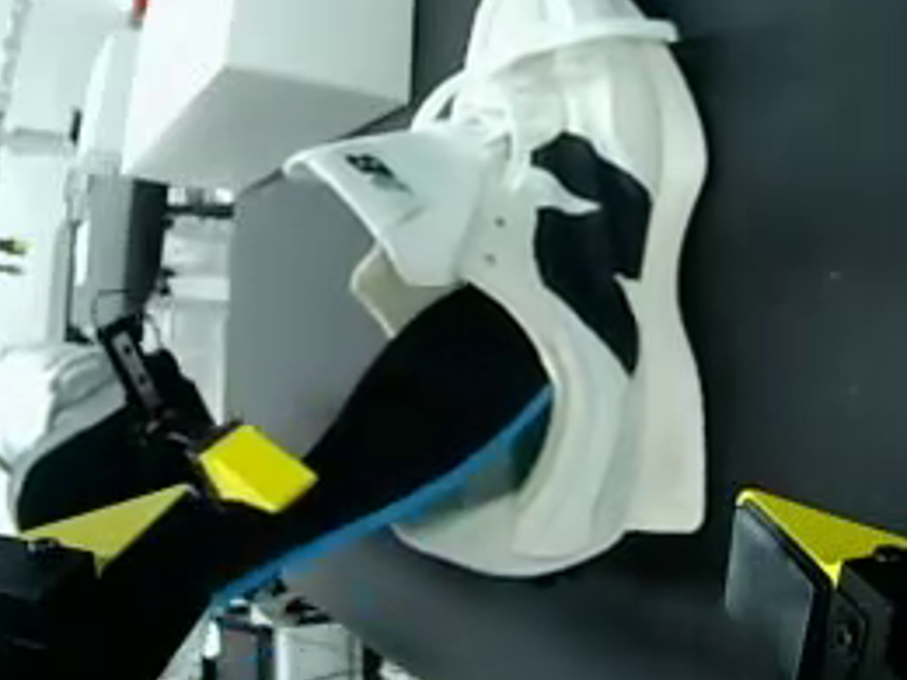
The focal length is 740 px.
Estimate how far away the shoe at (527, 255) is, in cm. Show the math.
Physical size ≈ 21.2 cm
Edges: (467, 55), (614, 543)
Size in pixels = √((614 - 467)² + (543 - 55)²) = 510 px
Depth = focal length × physical size / size in pixels = 740 × 21.2 / 510 = 30.8 cm
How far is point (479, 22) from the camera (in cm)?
36.2
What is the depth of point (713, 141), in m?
0.307
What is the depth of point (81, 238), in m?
2.223
